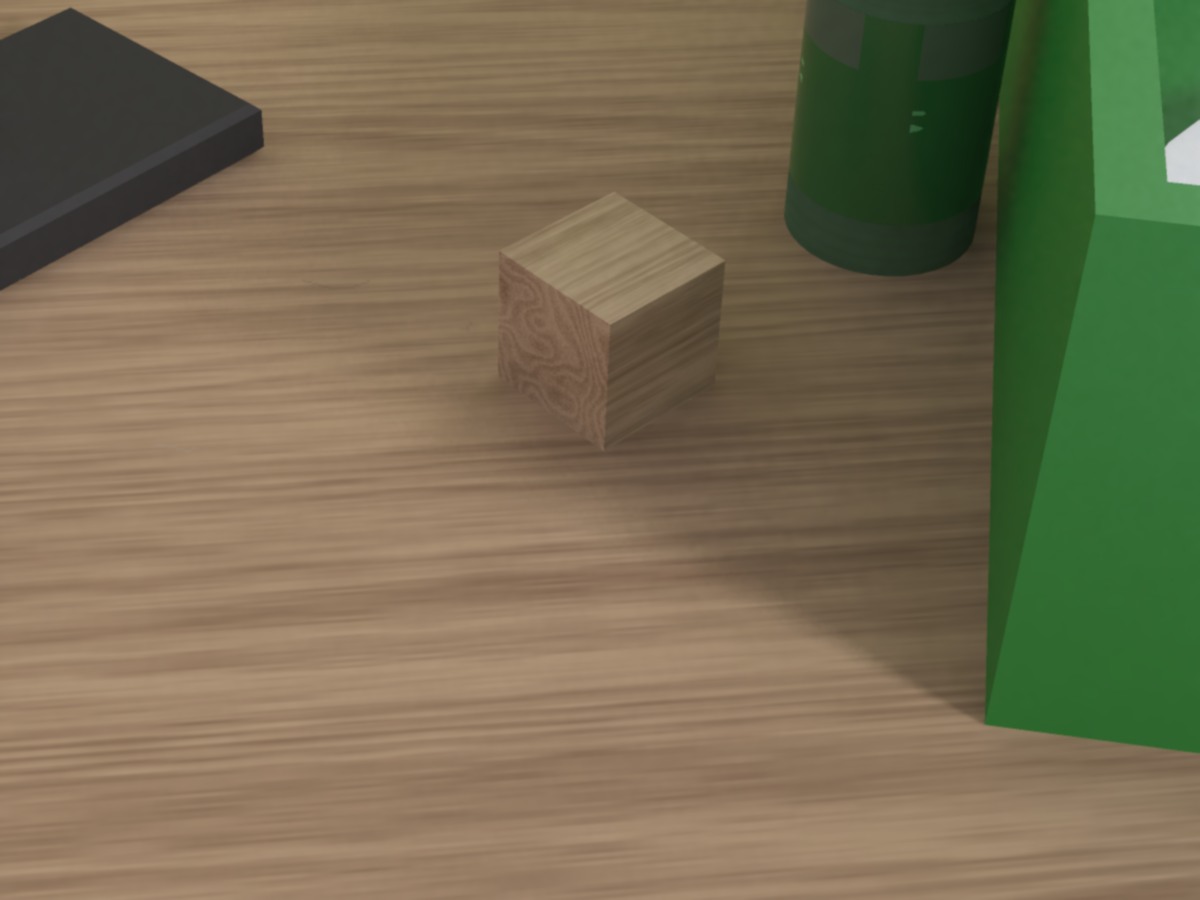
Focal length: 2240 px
Does the gap between the lens and the spot at (653,252) exceed 200mm? (yes/no)
yes
the camera and the spot at (789,91) more than 300mm apart? (yes/no)
yes
Give me the range from the camera to the spot at (374,124).
589mm
Hey, which is nearer the camera, the spot at (1151,186) or the spot at (731,378)?
the spot at (1151,186)
